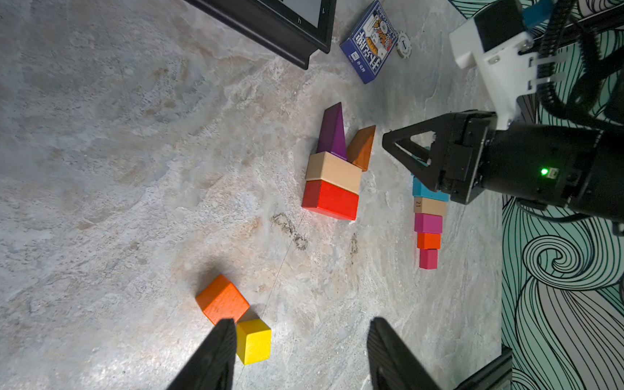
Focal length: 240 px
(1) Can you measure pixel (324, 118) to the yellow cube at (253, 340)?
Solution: It comes to 229 millimeters.
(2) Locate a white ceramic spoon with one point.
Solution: There isn't a white ceramic spoon in this view.
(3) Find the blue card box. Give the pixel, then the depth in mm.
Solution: (369, 41), 318 millimeters
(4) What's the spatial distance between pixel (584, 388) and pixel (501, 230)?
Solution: About 344 millimeters.
